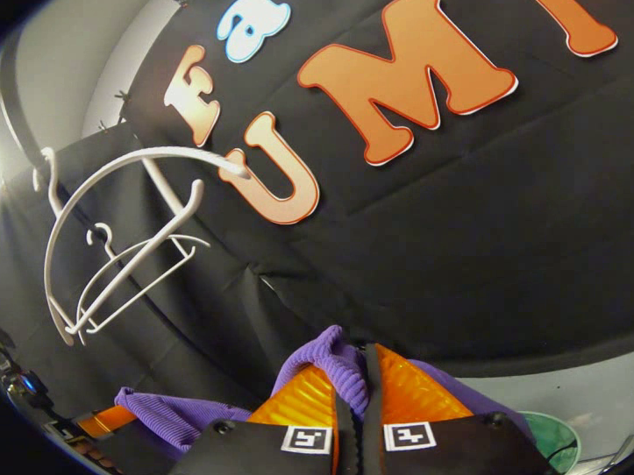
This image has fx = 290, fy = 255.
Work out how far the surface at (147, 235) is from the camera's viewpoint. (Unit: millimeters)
945 millimeters

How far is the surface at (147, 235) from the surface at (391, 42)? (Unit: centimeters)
104.9 centimeters

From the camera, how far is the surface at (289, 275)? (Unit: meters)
0.968 meters

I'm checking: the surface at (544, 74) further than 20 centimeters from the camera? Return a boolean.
true

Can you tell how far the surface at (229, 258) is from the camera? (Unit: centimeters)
99.1 centimeters

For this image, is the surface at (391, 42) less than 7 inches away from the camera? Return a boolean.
false

